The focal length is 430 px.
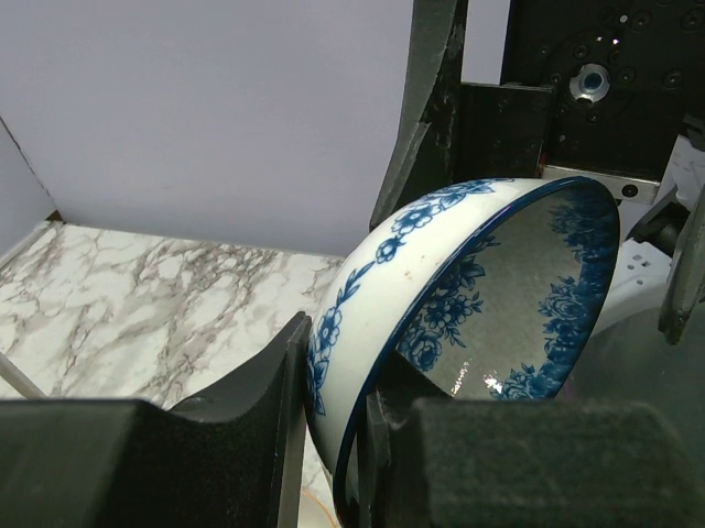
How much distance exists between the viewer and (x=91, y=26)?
1.905 ft

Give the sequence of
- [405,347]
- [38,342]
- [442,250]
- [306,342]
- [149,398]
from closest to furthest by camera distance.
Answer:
[442,250]
[306,342]
[405,347]
[149,398]
[38,342]

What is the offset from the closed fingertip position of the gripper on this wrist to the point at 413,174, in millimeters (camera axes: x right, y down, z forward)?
(29, -55, 18)

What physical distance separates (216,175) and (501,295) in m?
0.640

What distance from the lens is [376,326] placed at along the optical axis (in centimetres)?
9.0

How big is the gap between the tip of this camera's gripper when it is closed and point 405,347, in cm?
3.2

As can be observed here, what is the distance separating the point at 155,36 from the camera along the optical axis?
1.882 ft

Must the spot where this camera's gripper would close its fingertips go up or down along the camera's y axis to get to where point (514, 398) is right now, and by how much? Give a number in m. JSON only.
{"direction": "down", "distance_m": 0.032}

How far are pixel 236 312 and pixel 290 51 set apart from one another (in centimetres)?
36.8

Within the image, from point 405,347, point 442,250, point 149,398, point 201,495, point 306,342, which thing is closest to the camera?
point 201,495

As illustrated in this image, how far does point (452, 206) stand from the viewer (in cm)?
9.6

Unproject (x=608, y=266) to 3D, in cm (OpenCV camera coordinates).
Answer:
(8.6, -0.1, 14.5)

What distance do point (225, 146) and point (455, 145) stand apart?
55.3 centimetres

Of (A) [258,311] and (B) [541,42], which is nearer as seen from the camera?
(B) [541,42]

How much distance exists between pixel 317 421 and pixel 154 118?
0.690 metres

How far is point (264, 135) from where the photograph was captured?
25.37 inches

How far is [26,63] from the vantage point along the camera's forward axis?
636 millimetres

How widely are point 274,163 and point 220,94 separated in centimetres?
12.4

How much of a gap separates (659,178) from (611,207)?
7.3 cm

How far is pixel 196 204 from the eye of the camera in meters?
0.760

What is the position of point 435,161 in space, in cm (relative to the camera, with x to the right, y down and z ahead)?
(3.3, -4.5, 18.0)

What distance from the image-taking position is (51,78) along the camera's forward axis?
646 mm

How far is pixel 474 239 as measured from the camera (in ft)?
0.287

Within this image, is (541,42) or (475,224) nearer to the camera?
(475,224)

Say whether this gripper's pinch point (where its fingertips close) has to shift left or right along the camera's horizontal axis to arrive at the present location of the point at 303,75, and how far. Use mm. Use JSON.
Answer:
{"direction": "left", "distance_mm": 64}

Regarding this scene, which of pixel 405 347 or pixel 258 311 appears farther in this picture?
pixel 258 311

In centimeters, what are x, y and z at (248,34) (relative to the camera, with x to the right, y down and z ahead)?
(-13.9, -30.2, 55.0)
